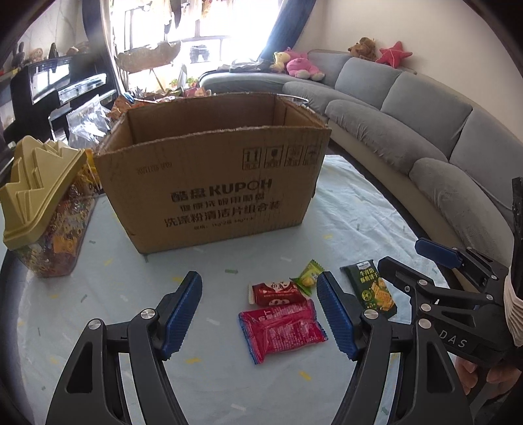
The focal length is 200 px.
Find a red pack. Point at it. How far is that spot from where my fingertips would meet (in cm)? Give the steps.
Where the fingertips would meet: at (258, 274), depth: about 13.1 cm
Red pack: at (274, 291), depth: about 19.3 cm
Forward = object depth - fingertip depth = 19.3 - 13.1 = 6.2 cm
Right of the fingertips: about 1.6 cm
Down from the fingertips: about 3.4 cm
Distance = sqrt(forward^2 + right^2 + down^2) = sqrt(6.2^2 + 1.6^2 + 3.4^2) = 7.2 cm
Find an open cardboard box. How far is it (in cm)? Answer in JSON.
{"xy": [212, 183], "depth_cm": 18.3}
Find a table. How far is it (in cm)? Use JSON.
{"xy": [114, 294], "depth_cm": 18.7}
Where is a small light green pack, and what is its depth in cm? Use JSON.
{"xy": [307, 278], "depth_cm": 21.2}
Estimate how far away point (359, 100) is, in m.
1.317
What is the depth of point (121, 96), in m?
0.347
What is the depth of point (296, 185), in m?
0.220
